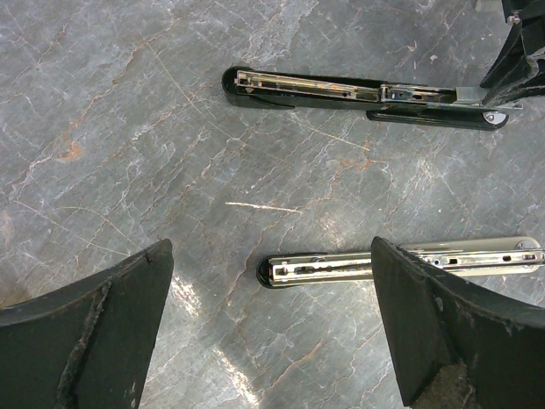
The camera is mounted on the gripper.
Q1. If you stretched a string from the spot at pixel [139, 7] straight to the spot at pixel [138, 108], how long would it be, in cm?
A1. 9.2 cm.

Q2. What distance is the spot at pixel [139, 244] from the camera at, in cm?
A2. 28.8 cm.

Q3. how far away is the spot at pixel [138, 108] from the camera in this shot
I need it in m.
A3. 0.296 m.

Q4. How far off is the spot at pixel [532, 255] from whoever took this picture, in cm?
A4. 32.1 cm.

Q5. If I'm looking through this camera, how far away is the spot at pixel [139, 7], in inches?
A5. 11.9 in.

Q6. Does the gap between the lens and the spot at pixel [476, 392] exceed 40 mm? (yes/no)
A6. Yes.

